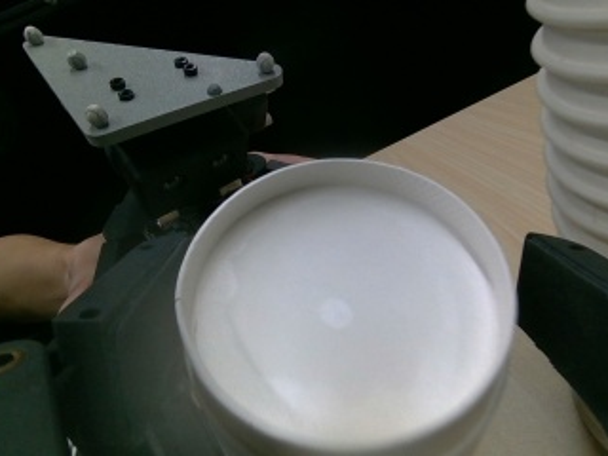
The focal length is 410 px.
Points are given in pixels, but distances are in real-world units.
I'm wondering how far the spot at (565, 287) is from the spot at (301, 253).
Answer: About 52 millimeters apart.
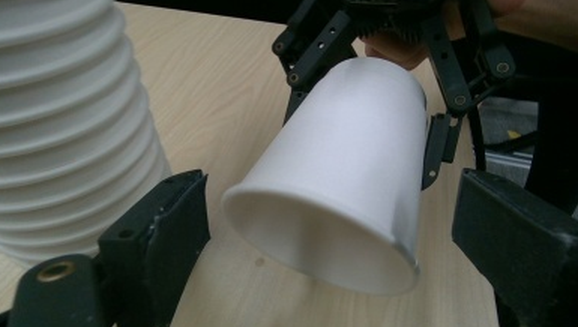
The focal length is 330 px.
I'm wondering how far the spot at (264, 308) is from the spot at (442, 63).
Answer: About 167 millimeters apart.
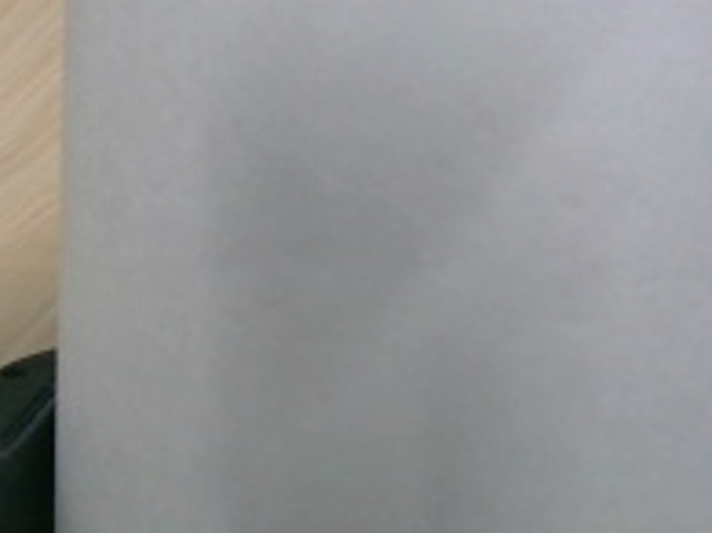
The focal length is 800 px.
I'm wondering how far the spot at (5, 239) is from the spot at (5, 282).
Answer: About 22 millimeters apart.
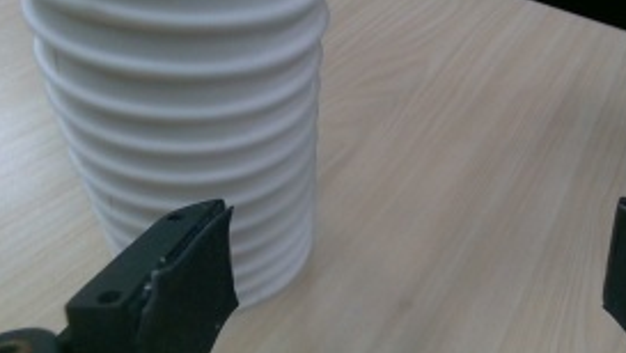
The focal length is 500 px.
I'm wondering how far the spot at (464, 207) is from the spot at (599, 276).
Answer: About 74 millimeters apart.
